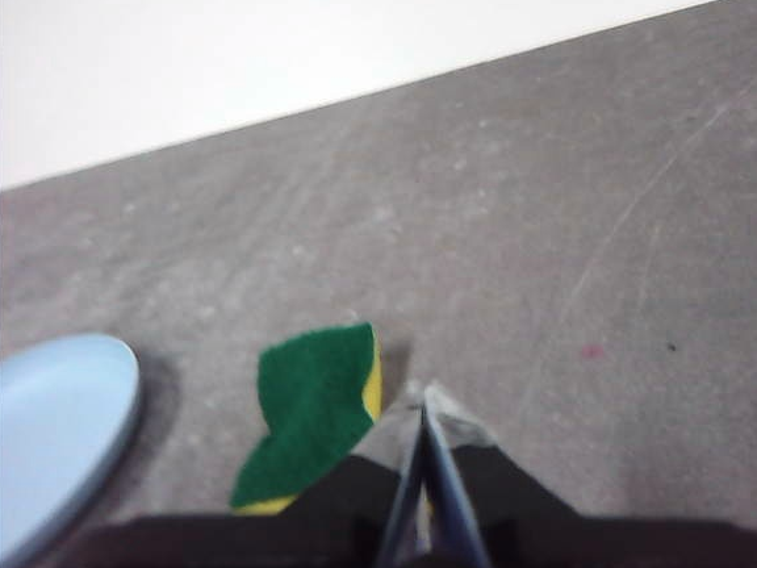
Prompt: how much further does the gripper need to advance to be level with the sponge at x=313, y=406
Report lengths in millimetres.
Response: 126 mm

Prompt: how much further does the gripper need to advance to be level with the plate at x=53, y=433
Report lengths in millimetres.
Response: 203 mm

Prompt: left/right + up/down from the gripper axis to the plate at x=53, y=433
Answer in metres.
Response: 0.235 m to the left and 0.151 m down

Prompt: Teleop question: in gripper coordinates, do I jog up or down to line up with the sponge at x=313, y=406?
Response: down

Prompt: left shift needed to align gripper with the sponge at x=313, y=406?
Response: yes

